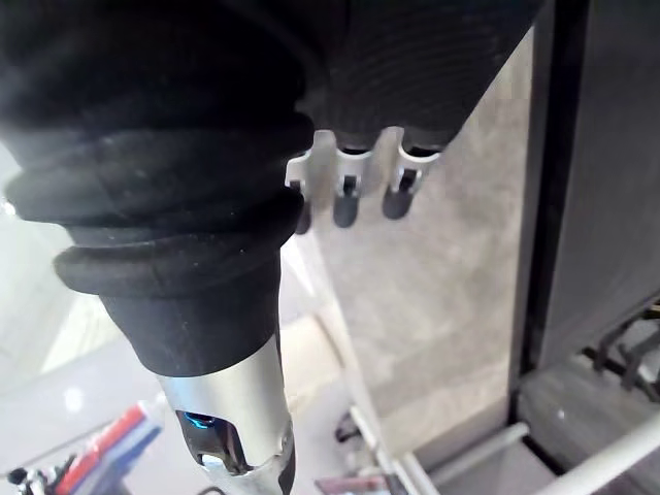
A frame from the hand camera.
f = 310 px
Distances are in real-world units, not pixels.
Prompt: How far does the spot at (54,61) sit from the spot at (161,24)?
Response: approximately 15 mm

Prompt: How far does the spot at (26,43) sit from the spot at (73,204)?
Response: approximately 22 mm

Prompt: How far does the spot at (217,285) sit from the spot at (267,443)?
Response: approximately 58 mm

